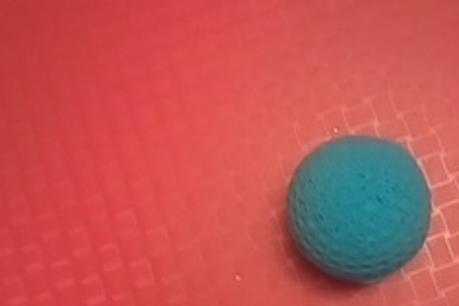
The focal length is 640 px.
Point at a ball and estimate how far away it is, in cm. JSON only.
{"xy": [356, 201], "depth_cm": 17.3}
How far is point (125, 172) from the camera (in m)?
0.213
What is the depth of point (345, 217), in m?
0.173
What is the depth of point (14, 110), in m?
0.218
